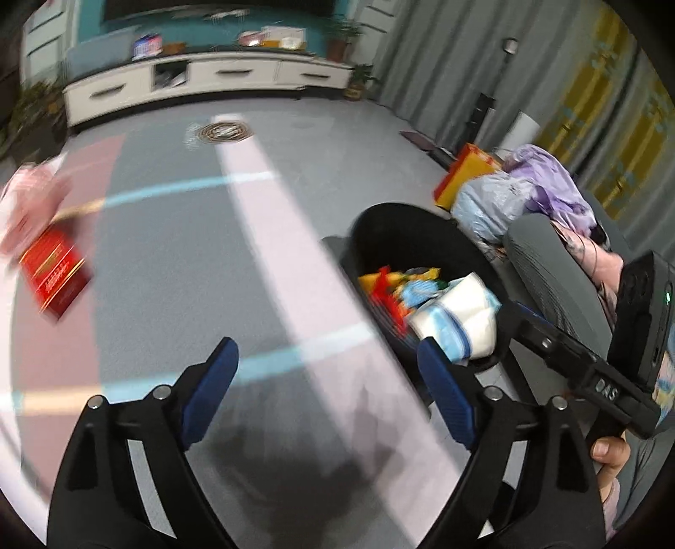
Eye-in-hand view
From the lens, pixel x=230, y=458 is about 12 cm away.
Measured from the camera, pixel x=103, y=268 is 17 cm away.
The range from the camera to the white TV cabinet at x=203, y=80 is 117 cm.
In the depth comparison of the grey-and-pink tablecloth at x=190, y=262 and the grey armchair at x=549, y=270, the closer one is the grey-and-pink tablecloth.
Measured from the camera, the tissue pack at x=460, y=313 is 24 cm away.
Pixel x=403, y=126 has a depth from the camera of 192 cm.
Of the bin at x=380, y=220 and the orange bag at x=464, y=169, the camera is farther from the orange bag.
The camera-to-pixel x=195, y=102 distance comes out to 130 cm.
